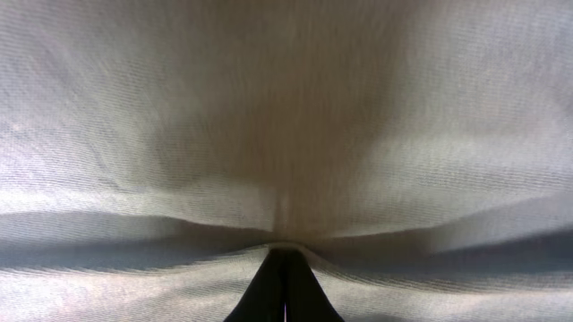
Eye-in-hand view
**Question:** Depth to the surface at x=389, y=102, please. Tell me briefly.
**Answer:** 0.072 m from the camera.

**Question:** Find the distance between the surface at x=213, y=235 and the camera. Tell me briefly.
**Answer:** Roughly 0.097 m.

**Question:** camera to the surface at x=494, y=206 distance pls
Tell me briefly.
**Answer:** About 0.088 m.

**Question:** Which one is less deep in the scene, the surface at x=98, y=294 or the surface at x=192, y=84? Tell me briefly.
**Answer:** I'd say the surface at x=192, y=84.

**Question:** Give an estimate of the distance between the surface at x=213, y=235 and the surface at x=192, y=84. Tell me briefly.
**Answer:** Just about 0.051 m.

**Question:** In this picture, how far from the camera is the surface at x=357, y=172? Tell me briefly.
**Answer:** About 0.083 m.

**Question:** From where this photo was taken, how far away is the surface at x=277, y=217? Tell me briefly.
**Answer:** I'd estimate 0.092 m.

